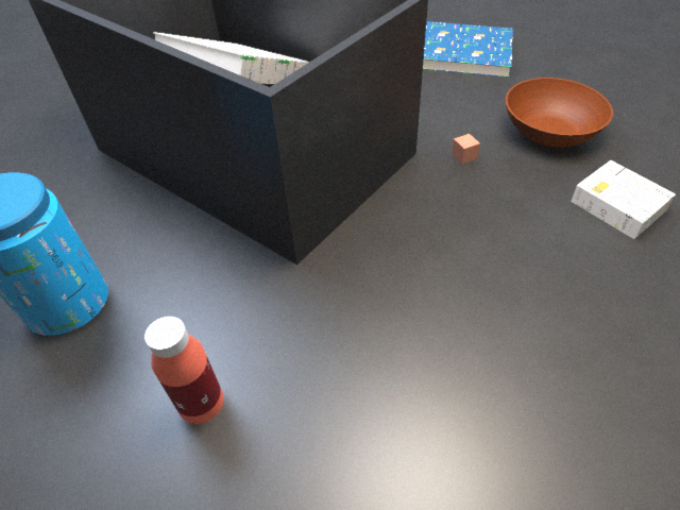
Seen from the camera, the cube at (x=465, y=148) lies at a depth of 28 inches.
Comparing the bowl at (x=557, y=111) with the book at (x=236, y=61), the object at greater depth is the bowl.
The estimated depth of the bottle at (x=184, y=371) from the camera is 17 inches.
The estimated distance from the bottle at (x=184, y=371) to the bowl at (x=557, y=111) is 26 inches.
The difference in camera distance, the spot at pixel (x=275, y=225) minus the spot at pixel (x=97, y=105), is -4 inches.
